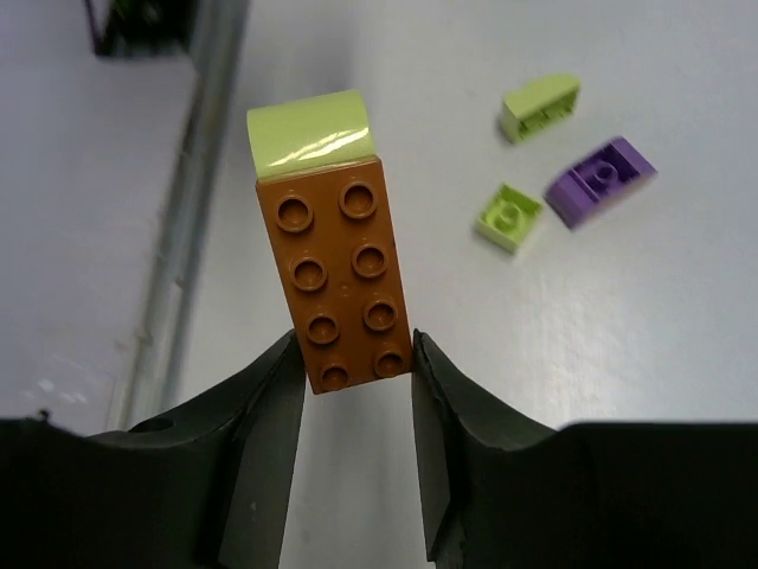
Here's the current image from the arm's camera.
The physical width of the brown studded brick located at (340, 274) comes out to 31 mm.
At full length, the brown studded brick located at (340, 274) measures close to 60 mm.
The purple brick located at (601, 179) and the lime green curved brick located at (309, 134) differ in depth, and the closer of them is the lime green curved brick.
